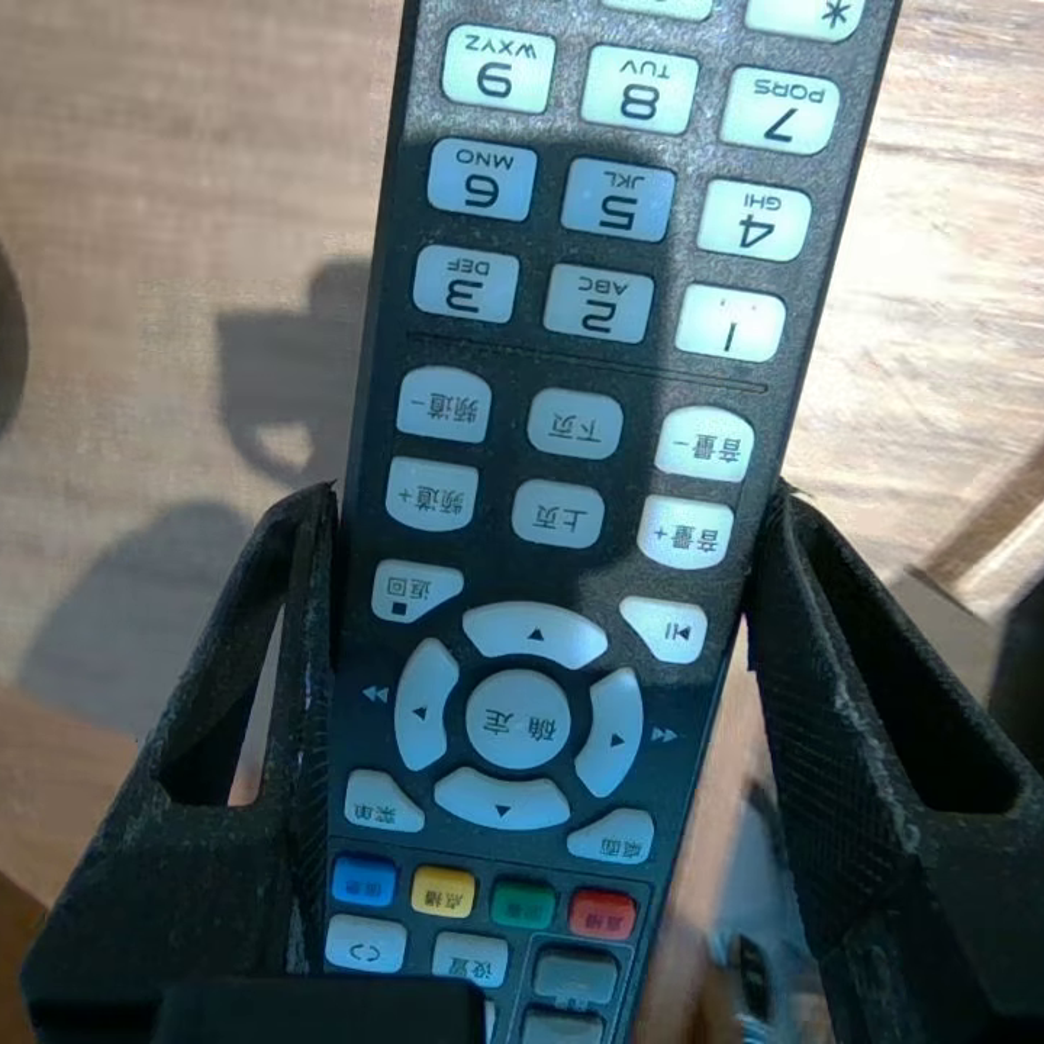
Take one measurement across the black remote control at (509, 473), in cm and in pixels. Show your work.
True size ≈ 4.6 cm
Edges: (353, 435), (754, 535)
Size in the image = √((754 − 353)² + (535 − 435)²) = 413 px
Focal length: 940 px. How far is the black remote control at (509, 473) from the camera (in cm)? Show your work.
Depth = focal length × true size / size in the image = 940 × 4.6 / 413 = 10.5 cm
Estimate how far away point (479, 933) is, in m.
0.119
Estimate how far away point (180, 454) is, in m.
0.210
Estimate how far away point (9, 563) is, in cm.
21.7
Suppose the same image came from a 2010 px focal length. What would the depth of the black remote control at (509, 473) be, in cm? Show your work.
Depth = focal length × true size / size in the image = 2010 × 4.6 / 413 = 22.4 cm
